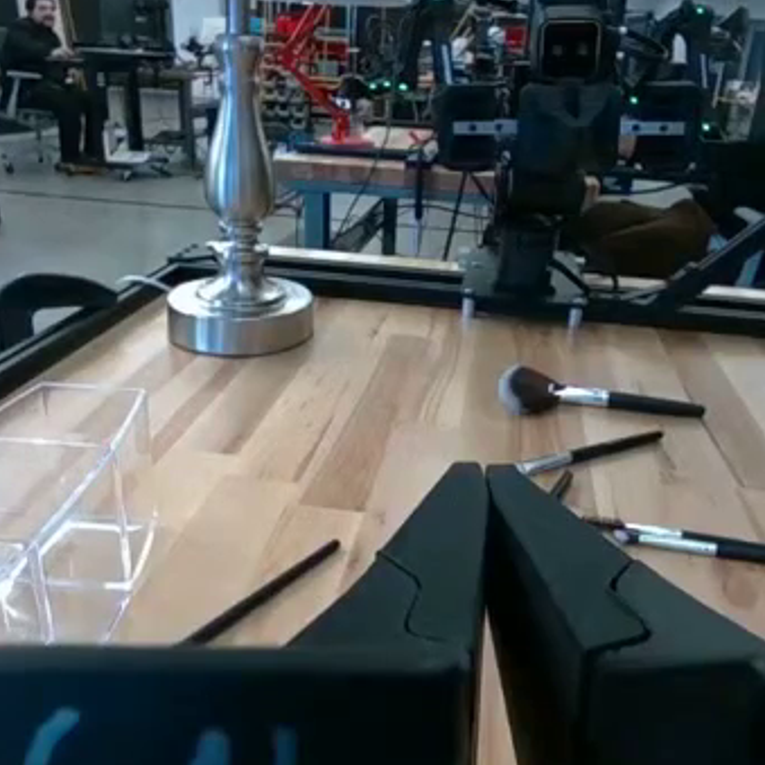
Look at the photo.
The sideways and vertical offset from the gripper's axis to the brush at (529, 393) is 6.4 centimeters right and 14.2 centimeters down.
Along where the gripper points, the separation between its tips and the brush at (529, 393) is 41.3 centimeters.
